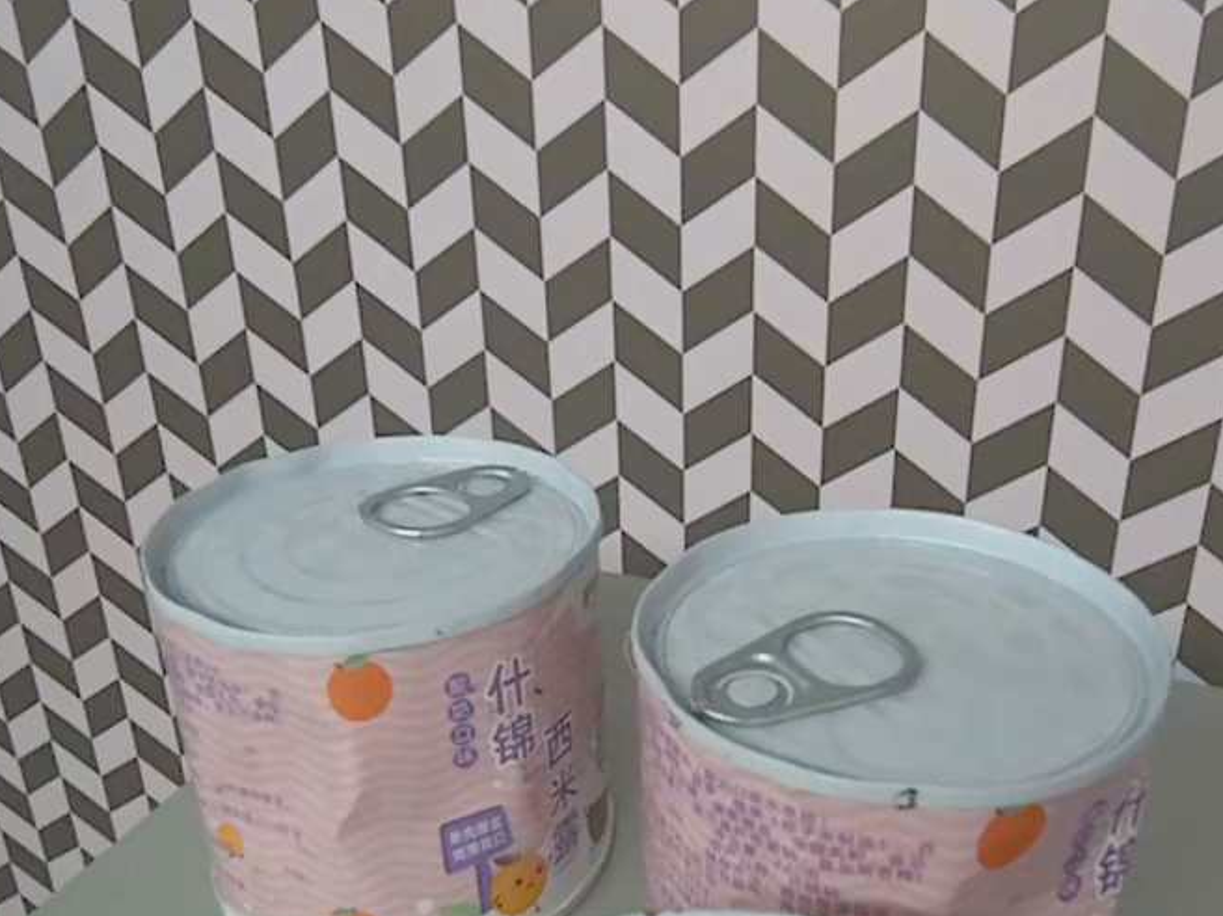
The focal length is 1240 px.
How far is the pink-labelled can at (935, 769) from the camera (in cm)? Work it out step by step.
Real size ≈ 6.5 cm
Edge pixels: (642, 707), (1139, 813)
Apparent size = sqrt((1139 - 642)^2 + (813 - 707)^2) = 508 px
Depth = focal length * real size / apparent size = 1240 * 6.5 / 508 = 15.9 cm
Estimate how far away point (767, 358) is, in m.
0.422
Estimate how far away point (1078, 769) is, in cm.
15.3
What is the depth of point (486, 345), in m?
0.453
